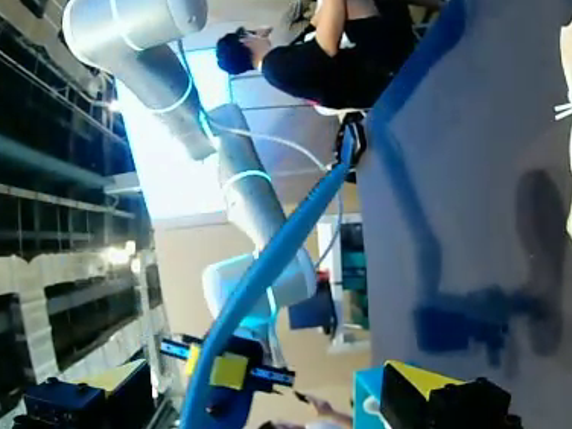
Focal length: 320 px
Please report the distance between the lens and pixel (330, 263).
Approx. 70.2 in
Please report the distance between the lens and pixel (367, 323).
Approx. 71.5 in
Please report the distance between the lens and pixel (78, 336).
Approx. 187.1 in
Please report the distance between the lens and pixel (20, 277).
Approx. 139.7 in
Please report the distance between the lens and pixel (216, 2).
Approx. 88.1 in
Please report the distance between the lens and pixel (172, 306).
Approx. 90.2 in
